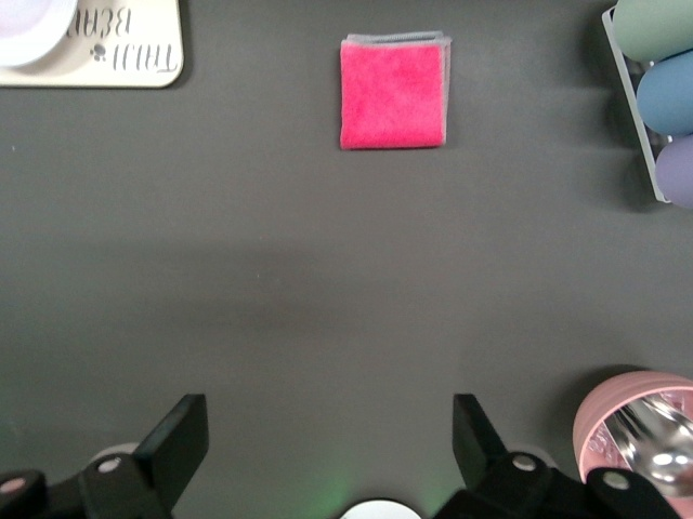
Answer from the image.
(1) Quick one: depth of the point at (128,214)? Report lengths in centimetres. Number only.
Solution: 55.3
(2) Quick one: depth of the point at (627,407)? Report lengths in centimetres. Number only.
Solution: 50.8
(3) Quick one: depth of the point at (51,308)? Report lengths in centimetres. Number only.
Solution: 60.3
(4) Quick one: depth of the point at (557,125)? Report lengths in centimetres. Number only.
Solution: 47.6
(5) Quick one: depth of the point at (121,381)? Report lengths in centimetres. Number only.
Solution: 62.8
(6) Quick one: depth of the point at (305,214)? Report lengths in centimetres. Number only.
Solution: 53.2
